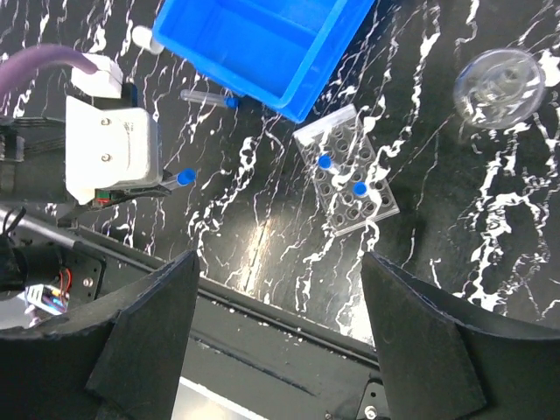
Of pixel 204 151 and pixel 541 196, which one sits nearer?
pixel 541 196

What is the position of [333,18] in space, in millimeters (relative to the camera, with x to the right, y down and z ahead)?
(50, -193, 337)

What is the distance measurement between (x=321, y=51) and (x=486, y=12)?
191mm

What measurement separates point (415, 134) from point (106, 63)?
1.085 ft

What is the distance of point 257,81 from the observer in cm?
45.1

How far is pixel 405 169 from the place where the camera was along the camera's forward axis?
1.307ft

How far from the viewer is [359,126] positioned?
16.25 inches

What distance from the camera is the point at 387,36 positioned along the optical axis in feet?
1.33

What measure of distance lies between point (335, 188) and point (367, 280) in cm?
29.1

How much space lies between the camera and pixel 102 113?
7.20 inches

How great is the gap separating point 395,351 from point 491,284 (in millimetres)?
333

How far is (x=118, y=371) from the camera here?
76 mm

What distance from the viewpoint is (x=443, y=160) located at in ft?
1.27

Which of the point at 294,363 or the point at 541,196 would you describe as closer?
the point at 541,196

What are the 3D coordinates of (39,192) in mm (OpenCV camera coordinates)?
(-167, -15, 232)

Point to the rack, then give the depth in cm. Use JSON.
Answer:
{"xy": [346, 171], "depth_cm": 41.7}

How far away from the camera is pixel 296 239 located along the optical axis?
437mm

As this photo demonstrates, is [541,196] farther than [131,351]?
Yes
